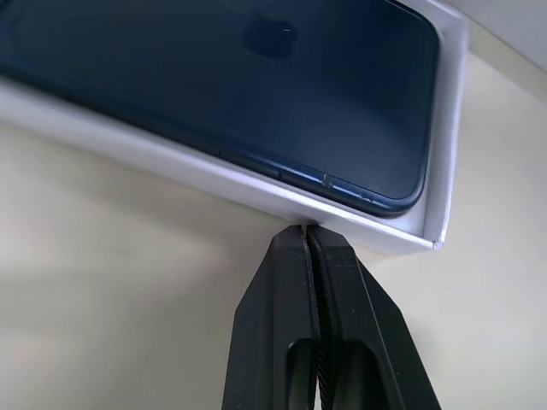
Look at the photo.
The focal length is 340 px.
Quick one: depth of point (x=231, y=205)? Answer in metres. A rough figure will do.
0.09
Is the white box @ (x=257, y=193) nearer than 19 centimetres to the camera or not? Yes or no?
Yes.
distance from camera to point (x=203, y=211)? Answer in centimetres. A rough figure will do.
9
